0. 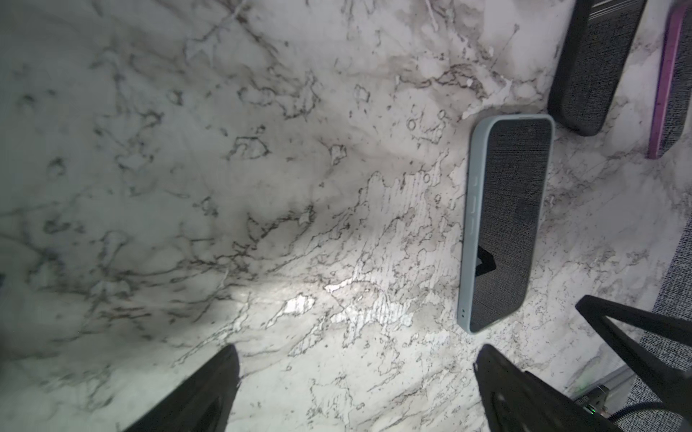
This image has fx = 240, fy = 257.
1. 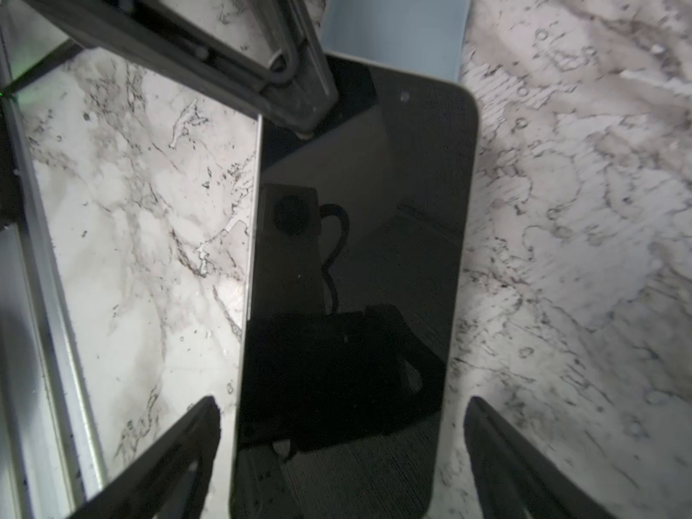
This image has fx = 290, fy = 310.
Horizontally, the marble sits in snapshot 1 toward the right.
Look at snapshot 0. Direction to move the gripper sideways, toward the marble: left.
